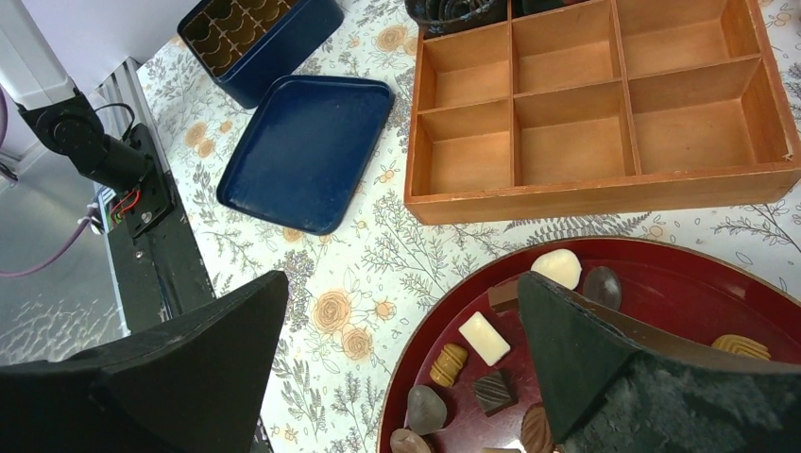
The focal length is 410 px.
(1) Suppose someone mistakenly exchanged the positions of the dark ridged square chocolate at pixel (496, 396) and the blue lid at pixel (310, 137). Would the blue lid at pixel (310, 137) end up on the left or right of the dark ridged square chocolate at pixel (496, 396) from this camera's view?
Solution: Right.
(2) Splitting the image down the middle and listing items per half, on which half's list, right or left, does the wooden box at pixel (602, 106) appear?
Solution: Right.
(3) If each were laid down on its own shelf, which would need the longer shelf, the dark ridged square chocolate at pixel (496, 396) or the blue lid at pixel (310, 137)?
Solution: The blue lid.
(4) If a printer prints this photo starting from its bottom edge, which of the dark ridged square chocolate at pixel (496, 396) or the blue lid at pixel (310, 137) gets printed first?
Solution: The dark ridged square chocolate.
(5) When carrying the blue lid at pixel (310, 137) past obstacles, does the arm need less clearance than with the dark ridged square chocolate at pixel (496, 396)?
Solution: No.
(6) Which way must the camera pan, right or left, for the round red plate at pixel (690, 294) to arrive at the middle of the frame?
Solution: Right.
